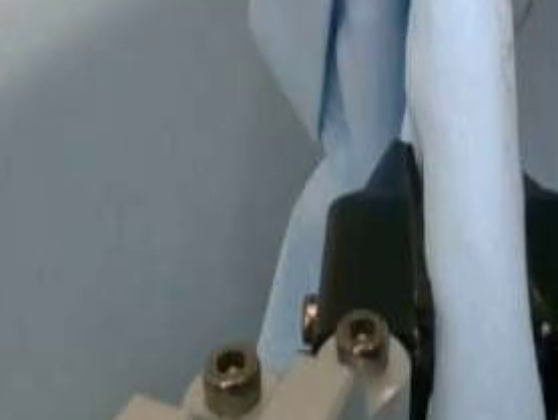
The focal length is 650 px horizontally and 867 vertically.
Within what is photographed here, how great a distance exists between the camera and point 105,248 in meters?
0.57

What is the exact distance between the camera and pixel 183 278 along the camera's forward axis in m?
0.63

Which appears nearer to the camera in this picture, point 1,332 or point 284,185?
point 1,332

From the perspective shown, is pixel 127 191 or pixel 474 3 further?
pixel 127 191

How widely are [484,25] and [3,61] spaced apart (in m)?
0.47

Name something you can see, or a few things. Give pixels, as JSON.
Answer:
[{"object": "fabric", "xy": [496, 207]}]

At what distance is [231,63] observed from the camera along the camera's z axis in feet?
2.11

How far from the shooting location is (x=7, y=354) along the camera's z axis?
52.1cm

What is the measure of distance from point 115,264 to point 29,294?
0.07 m

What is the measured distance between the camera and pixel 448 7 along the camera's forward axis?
0.394 ft

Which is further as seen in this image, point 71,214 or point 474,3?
point 71,214

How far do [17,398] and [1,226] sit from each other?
101mm

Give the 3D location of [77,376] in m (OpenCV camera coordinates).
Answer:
(-0.161, 0.101, 0.562)

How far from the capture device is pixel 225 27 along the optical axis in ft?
2.07

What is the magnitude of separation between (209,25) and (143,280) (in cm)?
18.4

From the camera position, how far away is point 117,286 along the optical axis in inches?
22.86

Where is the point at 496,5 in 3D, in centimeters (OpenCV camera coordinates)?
(4.2, -2.9, 11.9)

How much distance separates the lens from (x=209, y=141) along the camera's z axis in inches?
24.93
